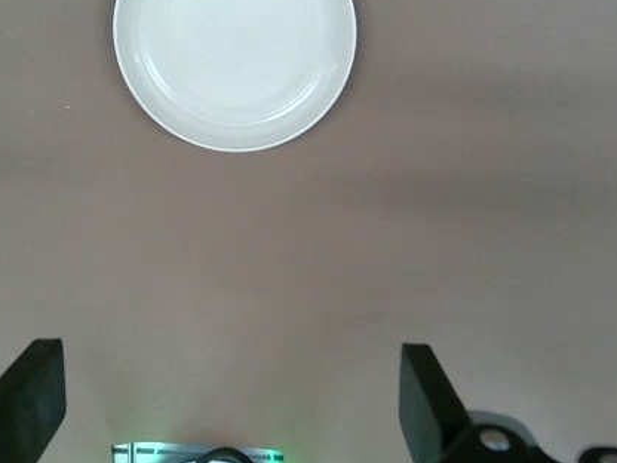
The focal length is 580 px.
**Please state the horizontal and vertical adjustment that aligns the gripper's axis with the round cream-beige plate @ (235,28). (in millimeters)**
left by 20, then up by 122

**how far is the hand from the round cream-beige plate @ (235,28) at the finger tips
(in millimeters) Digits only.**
358

